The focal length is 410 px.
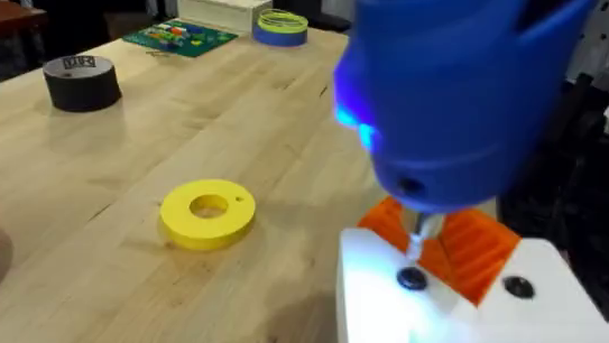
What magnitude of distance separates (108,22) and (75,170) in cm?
214.1

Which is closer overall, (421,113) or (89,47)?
(421,113)

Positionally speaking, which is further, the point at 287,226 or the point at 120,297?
the point at 287,226

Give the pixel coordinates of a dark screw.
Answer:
(412, 278)

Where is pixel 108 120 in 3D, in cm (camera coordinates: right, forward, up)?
(-25.9, 55.3, 6.7)

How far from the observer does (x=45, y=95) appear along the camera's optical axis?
0.594m

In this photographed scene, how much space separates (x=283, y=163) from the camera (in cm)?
50.4

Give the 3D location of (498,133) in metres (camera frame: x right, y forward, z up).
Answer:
(0.044, 0.091, 0.009)

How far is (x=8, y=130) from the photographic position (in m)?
0.513

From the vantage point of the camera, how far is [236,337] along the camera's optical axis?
0.307 m

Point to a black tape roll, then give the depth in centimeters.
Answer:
[82,83], 54.9 centimeters

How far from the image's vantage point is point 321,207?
43.9 centimetres

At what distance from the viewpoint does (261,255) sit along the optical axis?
37.7 centimetres

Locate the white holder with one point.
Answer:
(459, 318)

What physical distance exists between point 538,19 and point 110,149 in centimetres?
50.2

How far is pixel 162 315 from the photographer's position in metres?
0.318

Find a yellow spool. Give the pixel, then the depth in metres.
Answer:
(209, 213), 0.414 metres

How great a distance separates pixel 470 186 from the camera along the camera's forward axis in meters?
0.102

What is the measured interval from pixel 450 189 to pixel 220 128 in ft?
1.594

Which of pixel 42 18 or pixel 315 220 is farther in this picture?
pixel 42 18

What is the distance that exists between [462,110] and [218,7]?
0.930 m
